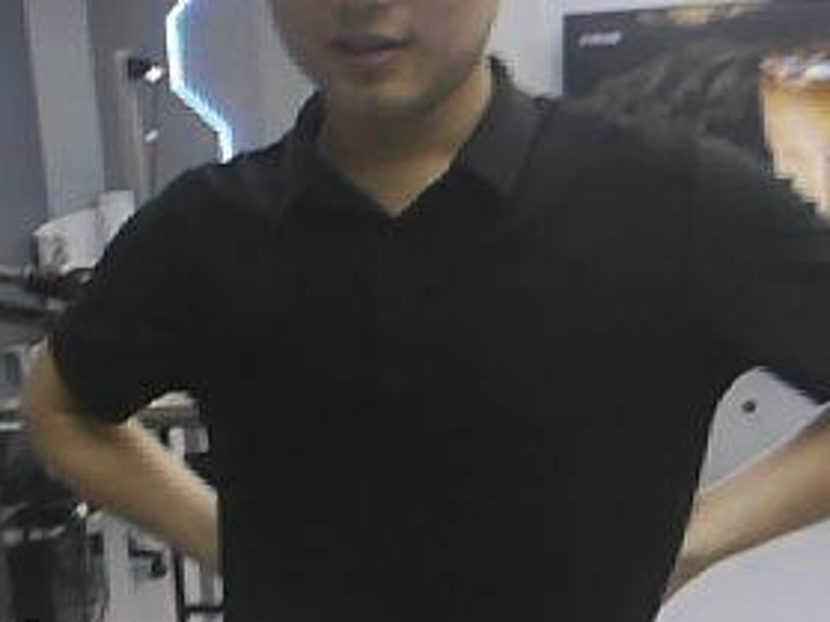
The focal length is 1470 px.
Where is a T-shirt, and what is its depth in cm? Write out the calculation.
Location: (459, 394)
Endpoints: (155, 199), (678, 547)
Span in pixels = √((678 − 155)² + (547 − 199)²) = 628 px
Real span ≈ 44.4 cm
Distance = focal length × real span / span in pixels = 1470 × 44.4 / 628 = 103.9 cm
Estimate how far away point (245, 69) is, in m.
5.722
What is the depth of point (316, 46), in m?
0.891
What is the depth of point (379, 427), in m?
0.971
